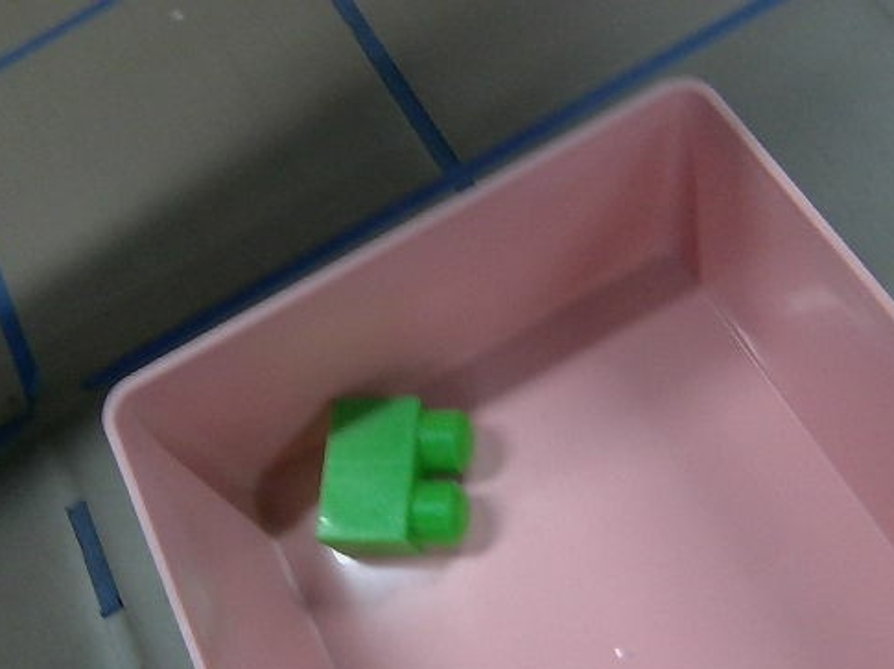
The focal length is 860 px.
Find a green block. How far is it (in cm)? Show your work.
Position in the image: (391, 498)
Edge pixels: (390, 552), (401, 396)
Apparent span = sqrt((401 - 390)^2 + (552 - 396)^2) = 156 px
Real span: about 6.5 cm
Distance = focal length * real span / apparent span = 860 * 6.5 / 156 = 35.8 cm
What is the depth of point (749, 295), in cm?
34.4
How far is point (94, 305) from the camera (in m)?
0.45
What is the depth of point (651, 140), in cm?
32.4
